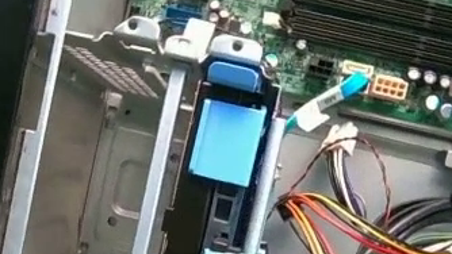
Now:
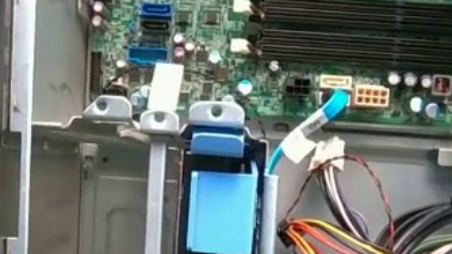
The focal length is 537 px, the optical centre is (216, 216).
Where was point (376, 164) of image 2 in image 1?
[385, 155]
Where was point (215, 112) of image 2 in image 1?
[236, 47]
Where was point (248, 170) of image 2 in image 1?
[258, 108]
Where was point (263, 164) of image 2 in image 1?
[272, 108]
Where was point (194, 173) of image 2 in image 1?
[207, 101]
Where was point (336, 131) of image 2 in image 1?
[351, 118]
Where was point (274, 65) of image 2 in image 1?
[301, 44]
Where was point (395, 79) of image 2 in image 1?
[415, 74]
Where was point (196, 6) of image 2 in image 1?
out of view
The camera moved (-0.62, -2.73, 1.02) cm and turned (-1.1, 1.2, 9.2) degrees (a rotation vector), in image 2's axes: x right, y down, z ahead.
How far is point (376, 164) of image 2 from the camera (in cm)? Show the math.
Same point in image 1: (385, 155)
Lens distortion: small
With the camera's turn undone = (385, 155) rotated by (1.1, -1.2, -9.2) degrees = (361, 120)
Disparity in y = 120 − 164 = -44 px
Pixels from centre = 120 − 216 = -96 px
Depth = (focal length × move down − pixels from centre × move ahead) ÷ disparity = (537 × (-2.73) − (-96) × 1.02) ÷ (-44) = (-1466.01 − (-97.92)) ÷ (-44) = -1368.09 ÷ (-44) = 31.1 cm
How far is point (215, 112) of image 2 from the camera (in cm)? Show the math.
Same point in image 1: (236, 47)
Lens distortion: small
With the camera's turn undone = (236, 47) rotated by (1.1, -1.2, -9.2) degrees = (197, 36)
Disparity in y = 36 − 112 = -76 px
Pixels from centre = 36 − 216 = -180 px
Depth = (focal length × move down − pixels from centre × move ahead) ÷ disparity = (537 × (-2.73) − (-180) × 1.02) ÷ (-76) = (-1466.01 − (-183.6)) ÷ (-76) = -1282.41 ÷ (-76) = 16.9 cm
